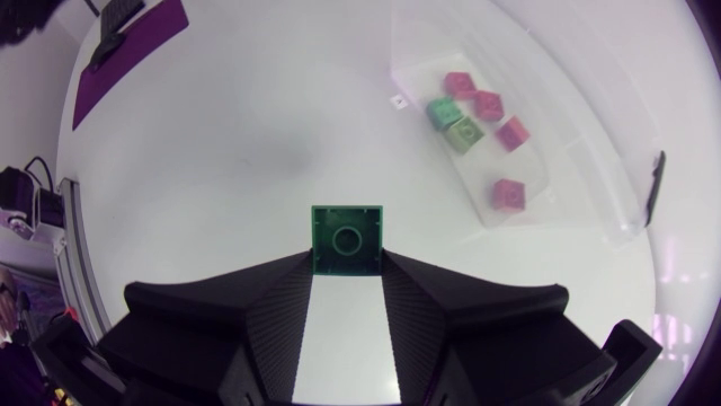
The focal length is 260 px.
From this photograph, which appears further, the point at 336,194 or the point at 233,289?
the point at 336,194

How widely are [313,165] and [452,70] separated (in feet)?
0.535

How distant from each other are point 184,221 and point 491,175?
31.9cm

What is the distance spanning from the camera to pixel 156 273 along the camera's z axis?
0.226 m

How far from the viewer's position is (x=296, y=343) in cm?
8.0

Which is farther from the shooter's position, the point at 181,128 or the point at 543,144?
the point at 181,128

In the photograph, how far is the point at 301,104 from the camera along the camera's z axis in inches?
11.20

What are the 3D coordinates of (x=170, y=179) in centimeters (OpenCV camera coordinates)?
(-21.9, -1.2, 25.8)

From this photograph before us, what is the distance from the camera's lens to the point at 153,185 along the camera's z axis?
255 mm

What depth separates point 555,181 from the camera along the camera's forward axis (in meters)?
0.120

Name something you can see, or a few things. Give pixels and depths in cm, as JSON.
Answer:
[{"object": "container", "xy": [563, 159], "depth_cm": 10.6}, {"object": "dark green duplo brick", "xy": [347, 239], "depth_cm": 10.7}]

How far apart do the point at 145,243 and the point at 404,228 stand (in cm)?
30.6

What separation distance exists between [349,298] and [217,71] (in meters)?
0.338

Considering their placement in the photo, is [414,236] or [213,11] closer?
[414,236]

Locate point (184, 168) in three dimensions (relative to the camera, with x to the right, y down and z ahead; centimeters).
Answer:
(-20.0, -2.6, 26.2)

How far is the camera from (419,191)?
258 mm

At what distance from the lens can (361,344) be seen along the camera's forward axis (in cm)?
21.6

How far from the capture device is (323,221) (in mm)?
108
